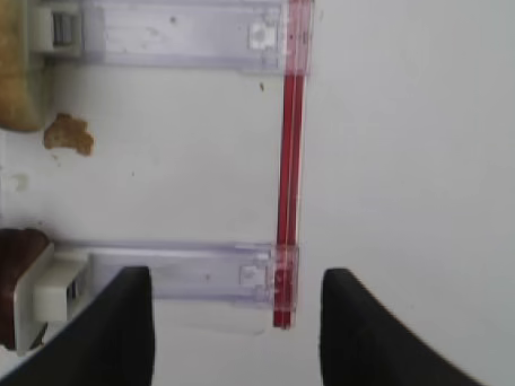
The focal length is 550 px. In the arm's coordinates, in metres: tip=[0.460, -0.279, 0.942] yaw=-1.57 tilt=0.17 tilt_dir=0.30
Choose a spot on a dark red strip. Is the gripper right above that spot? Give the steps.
Dark red strip: at (286, 272)
Where the gripper would land: (252, 149)
Error right in the picture ≈ 0.020 m
Error up in the picture ≈ -0.071 m
Picture right, in the arm's axes = (cos(yaw), sin(yaw)) = (cos(-1.57), sin(-1.57)) = (0.001, -1.000)
Picture up, in the arm's axes = (-sin(yaw), cos(yaw)) = (1.000, 0.001)
Move = error right × picture right + error up × picture up = 0.020 × (0.001, -1.000) + (-0.071) × (1.000, 0.001) = (-0.071, -0.020) m
New position = tip + move = (0.460, -0.279) + (-0.071, -0.020) = (0.389, -0.299) m
Distance to move = √((-0.071)² + (-0.020)²) = 0.074 m
Lined up (within 0.02 m)? 0.074 ≥ 0.02, so no
